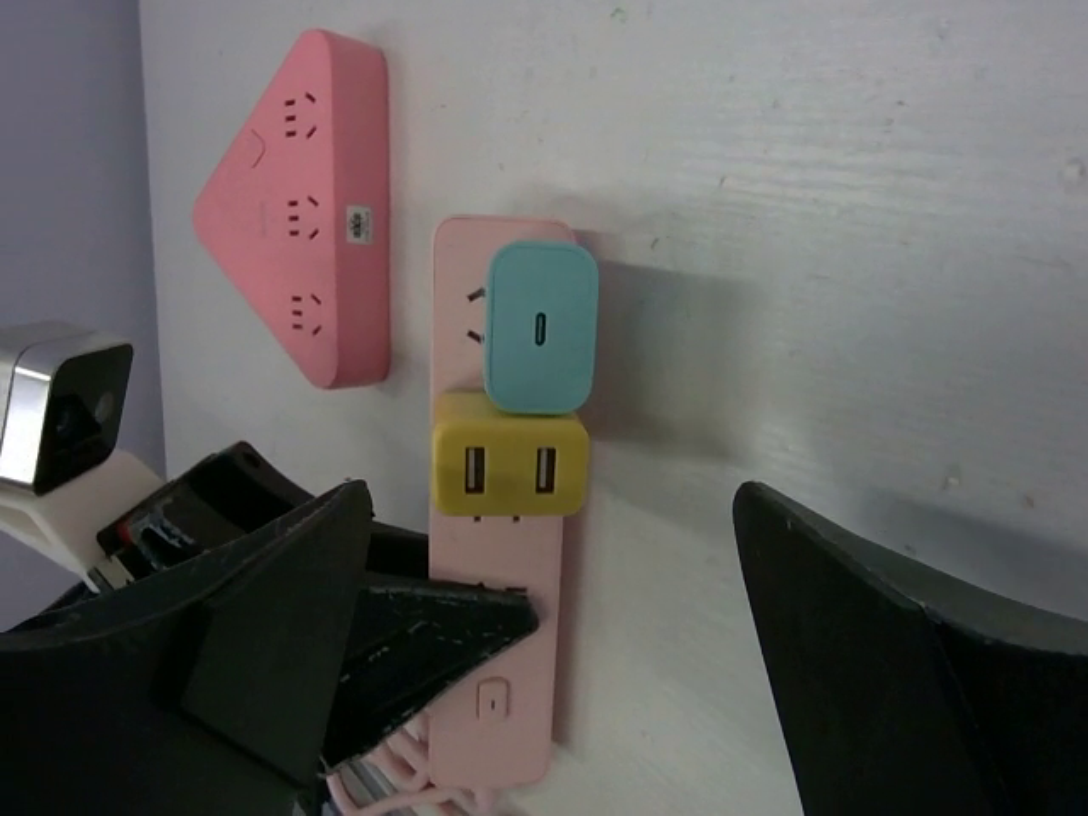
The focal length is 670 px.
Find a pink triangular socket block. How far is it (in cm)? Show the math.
Pixel: (306, 204)
Edges: (291, 50), (291, 357)
Size in pixels = 357 - 50 = 307 px
True size ~ 13.1 cm
Distance = focal length * true size / size in pixels = 670 * 13.1 / 307 = 28.6 cm
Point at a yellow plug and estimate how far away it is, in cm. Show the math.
Pixel: (510, 454)
Edges: (432, 454), (589, 454)
Size in pixels = 589 - 432 = 157 px
True size ~ 4.0 cm
Distance = focal length * true size / size in pixels = 670 * 4.0 / 157 = 17.1 cm
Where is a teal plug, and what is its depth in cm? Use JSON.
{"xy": [541, 328], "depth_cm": 16.3}
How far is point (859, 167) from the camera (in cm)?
15.6
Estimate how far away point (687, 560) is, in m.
0.206
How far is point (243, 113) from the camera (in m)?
0.404
